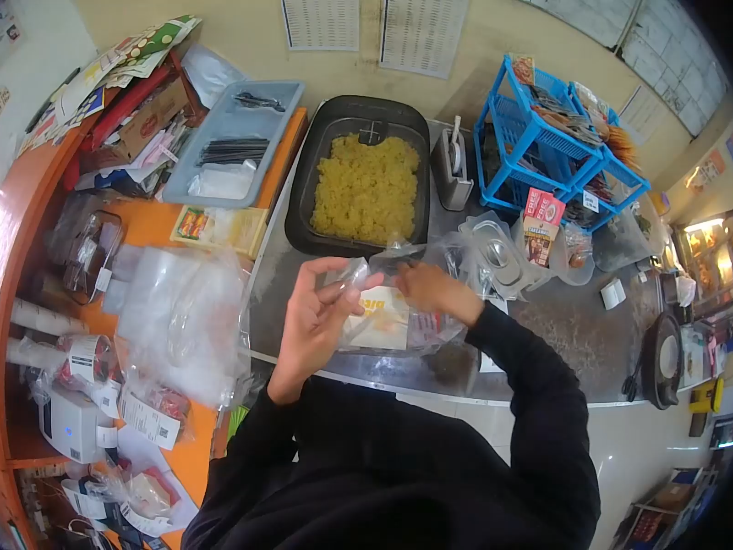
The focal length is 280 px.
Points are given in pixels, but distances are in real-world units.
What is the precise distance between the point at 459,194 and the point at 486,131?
313 millimetres

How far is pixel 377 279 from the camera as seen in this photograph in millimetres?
307

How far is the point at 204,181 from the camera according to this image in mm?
643

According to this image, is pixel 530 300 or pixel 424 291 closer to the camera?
pixel 424 291

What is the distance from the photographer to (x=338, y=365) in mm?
575

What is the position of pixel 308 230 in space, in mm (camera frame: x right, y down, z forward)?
(-121, -95, 585)

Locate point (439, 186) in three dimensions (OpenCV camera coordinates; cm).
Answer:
(19.2, -22.7, 69.7)

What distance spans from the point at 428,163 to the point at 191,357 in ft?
2.478

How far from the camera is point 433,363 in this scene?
57.2cm

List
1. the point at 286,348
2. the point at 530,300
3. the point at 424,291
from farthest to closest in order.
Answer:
the point at 530,300, the point at 424,291, the point at 286,348

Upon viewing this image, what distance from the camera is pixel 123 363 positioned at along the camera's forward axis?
0.400m

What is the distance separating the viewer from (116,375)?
1.505 feet

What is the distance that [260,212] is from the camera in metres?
0.589

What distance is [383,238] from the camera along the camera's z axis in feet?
1.984

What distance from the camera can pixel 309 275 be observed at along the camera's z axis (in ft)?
0.964

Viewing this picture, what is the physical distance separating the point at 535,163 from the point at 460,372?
1.783ft

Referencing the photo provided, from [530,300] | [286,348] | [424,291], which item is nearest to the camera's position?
[286,348]

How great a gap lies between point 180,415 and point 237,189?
21.66 inches

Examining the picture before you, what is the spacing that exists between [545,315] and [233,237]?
2.639 ft

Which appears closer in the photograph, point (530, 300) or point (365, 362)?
point (365, 362)

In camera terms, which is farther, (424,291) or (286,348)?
(424,291)

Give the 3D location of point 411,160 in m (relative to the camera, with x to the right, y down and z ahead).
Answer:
(0.120, -0.294, 0.687)

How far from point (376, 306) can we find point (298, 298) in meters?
0.225
